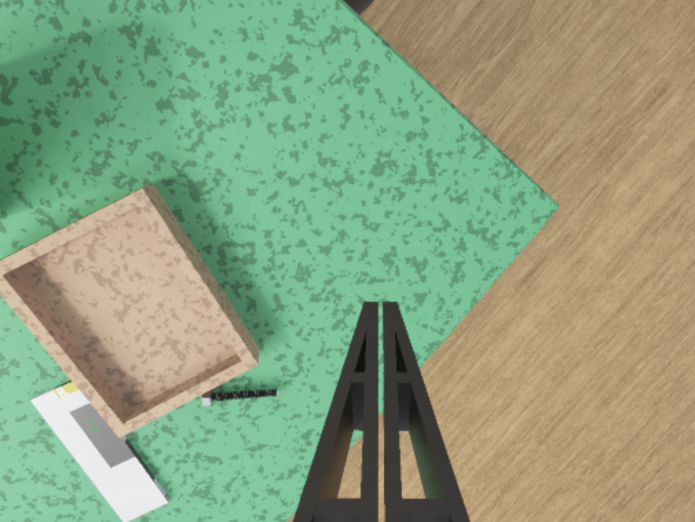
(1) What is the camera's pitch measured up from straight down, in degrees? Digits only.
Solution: 20
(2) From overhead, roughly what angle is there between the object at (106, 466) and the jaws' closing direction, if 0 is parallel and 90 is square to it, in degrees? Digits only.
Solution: 68
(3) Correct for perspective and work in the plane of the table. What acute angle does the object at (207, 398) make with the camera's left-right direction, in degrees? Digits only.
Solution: 1
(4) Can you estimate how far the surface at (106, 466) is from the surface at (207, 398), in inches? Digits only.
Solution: 2.6
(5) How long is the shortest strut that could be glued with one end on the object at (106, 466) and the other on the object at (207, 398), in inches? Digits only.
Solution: 1.8
